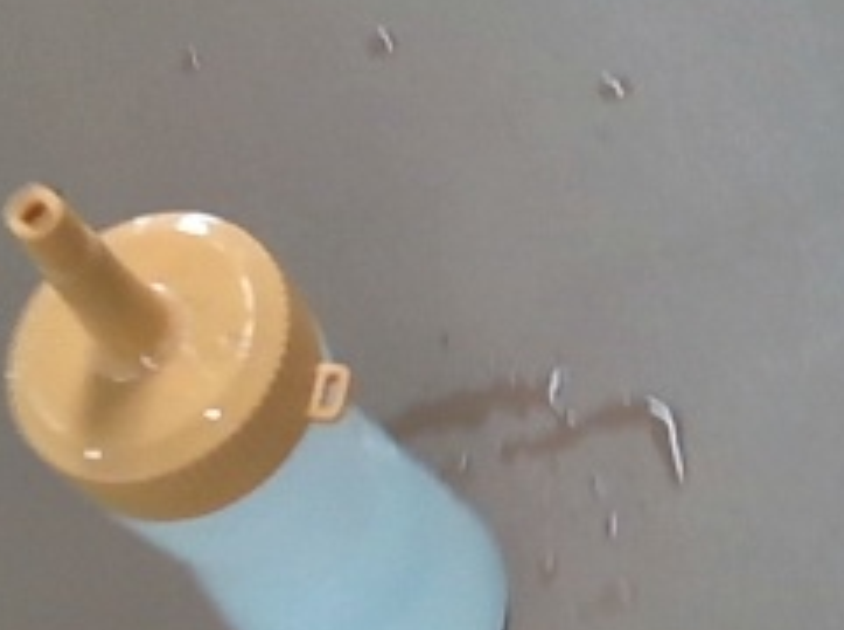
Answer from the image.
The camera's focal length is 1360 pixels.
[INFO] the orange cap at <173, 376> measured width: 0.052 metres
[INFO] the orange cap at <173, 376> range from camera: 0.220 metres
